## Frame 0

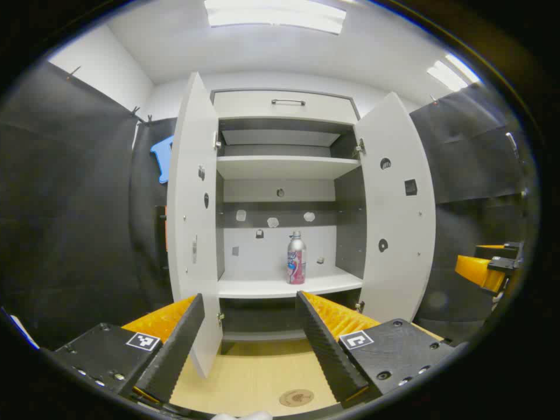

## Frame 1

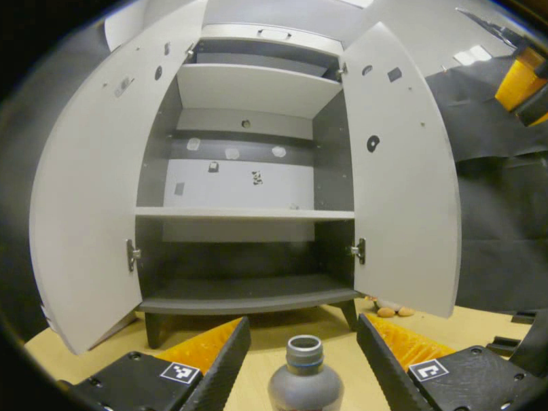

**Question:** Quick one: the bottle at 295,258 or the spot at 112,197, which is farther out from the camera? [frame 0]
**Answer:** The spot at 112,197.

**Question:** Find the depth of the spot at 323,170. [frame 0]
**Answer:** 64.9 cm.

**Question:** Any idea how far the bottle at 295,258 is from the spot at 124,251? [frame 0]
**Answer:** 88.7 cm.

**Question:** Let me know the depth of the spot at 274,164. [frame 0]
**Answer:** 56.9 cm.

